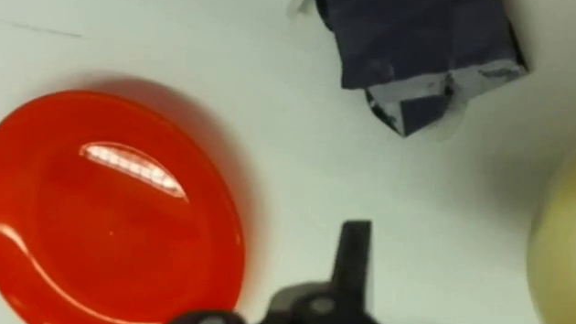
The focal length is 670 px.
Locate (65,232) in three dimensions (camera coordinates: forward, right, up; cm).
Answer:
(24.2, -7.4, -2.4)

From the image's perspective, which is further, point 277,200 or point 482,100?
point 277,200

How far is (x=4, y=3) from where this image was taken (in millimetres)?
234

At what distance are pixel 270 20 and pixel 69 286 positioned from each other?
4.64 inches

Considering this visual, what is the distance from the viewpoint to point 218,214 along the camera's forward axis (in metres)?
0.220

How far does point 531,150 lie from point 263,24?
8.8cm

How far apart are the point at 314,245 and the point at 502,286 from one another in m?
0.061

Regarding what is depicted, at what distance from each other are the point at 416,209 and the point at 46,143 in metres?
0.121

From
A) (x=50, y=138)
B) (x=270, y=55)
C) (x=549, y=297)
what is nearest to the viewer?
(x=549, y=297)

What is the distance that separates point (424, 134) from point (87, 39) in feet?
0.368

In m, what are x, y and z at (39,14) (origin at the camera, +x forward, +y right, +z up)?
(0.231, -0.078, 0.047)

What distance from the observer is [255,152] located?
0.218 meters

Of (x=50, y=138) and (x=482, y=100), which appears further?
(x=50, y=138)

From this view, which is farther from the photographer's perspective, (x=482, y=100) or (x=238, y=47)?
(x=238, y=47)

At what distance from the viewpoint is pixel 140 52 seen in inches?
8.75

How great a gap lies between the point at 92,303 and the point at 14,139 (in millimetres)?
61

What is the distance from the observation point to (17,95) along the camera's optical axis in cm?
24.2

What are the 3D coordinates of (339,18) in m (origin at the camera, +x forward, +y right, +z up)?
(0.193, 0.015, 0.041)

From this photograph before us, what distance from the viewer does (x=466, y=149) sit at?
0.637 feet

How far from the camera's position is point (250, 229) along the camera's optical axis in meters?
0.226

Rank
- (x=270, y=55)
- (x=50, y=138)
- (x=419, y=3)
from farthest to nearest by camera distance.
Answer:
(x=50, y=138) > (x=270, y=55) > (x=419, y=3)

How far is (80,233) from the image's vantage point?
24.0cm

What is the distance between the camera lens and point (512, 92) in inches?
7.28
